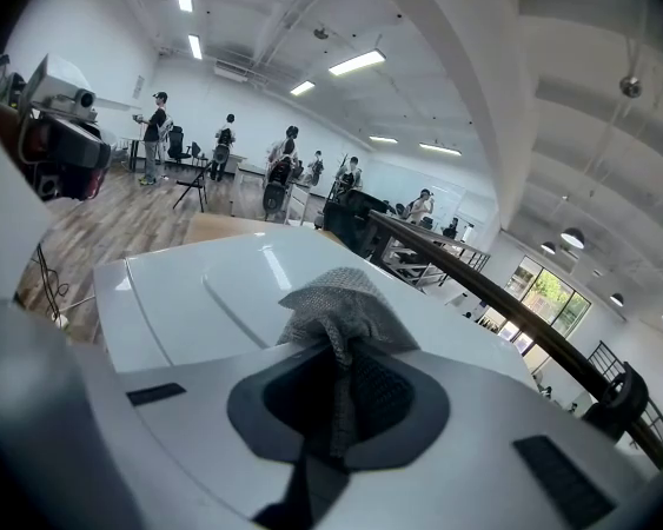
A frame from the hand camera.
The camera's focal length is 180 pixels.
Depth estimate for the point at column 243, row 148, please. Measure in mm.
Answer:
It's roughly 4368 mm from the lens.
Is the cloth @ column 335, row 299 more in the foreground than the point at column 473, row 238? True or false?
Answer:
True.
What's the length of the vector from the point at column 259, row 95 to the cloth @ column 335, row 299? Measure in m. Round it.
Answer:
Around 6.32 m.
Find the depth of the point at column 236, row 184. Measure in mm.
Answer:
That's 2653 mm.
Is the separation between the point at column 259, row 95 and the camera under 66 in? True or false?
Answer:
False.
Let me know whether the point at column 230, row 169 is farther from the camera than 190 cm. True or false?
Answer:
True.
